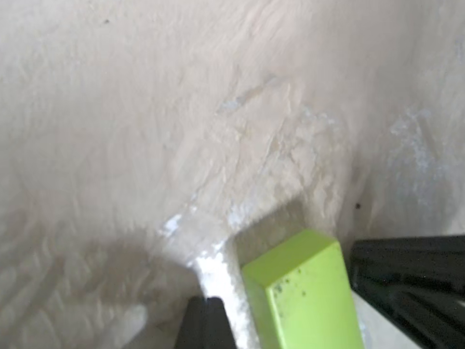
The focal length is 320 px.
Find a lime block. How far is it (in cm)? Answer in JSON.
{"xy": [308, 330], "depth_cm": 9.5}
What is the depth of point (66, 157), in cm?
8.0
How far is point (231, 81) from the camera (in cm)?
10.0
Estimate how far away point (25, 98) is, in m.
0.077
